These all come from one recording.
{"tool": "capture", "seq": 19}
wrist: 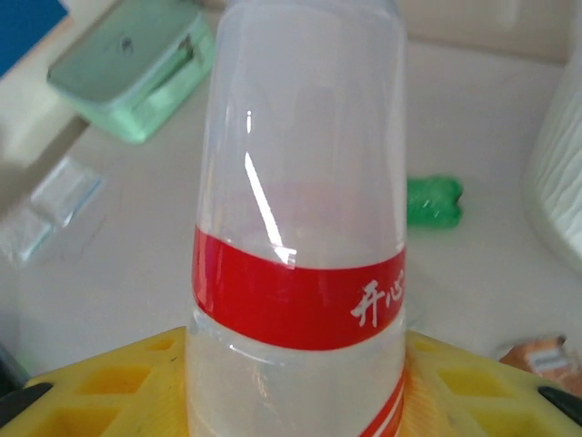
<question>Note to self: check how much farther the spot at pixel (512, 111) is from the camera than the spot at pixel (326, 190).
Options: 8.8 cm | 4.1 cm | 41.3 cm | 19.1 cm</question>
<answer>41.3 cm</answer>
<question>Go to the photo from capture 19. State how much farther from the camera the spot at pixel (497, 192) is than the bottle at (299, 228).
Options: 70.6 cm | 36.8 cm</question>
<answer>36.8 cm</answer>
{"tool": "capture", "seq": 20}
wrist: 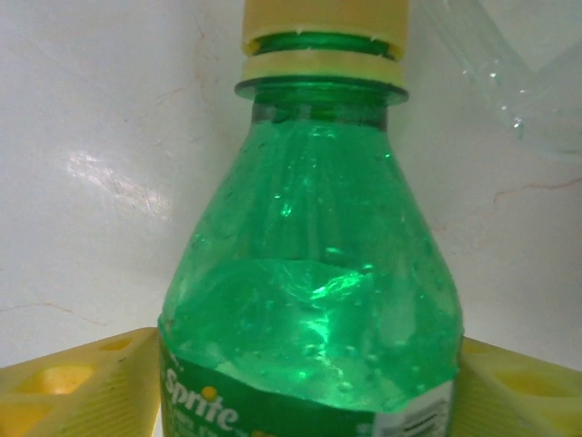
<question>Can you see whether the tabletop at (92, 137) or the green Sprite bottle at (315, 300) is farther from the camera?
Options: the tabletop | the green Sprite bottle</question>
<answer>the tabletop</answer>
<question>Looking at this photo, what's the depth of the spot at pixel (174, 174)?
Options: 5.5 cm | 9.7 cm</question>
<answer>9.7 cm</answer>
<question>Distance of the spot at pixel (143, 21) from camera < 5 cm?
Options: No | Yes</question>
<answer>No</answer>
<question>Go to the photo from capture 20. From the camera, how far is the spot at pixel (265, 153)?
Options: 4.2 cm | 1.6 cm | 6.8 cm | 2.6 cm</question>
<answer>6.8 cm</answer>
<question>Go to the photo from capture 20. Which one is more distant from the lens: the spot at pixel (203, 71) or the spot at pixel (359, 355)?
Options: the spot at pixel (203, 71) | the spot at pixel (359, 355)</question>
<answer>the spot at pixel (203, 71)</answer>
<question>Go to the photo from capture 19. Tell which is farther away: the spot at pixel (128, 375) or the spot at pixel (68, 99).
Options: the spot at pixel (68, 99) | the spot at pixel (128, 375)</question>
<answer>the spot at pixel (68, 99)</answer>
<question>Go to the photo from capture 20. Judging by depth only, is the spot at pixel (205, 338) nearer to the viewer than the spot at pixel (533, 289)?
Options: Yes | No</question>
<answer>Yes</answer>
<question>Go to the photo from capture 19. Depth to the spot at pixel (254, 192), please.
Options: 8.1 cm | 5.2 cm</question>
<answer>5.2 cm</answer>
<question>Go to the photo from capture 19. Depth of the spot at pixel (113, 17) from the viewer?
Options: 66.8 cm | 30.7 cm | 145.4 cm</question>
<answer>66.8 cm</answer>
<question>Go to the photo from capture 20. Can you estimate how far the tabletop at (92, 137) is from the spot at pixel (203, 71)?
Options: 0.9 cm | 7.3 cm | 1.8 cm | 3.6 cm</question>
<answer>3.6 cm</answer>
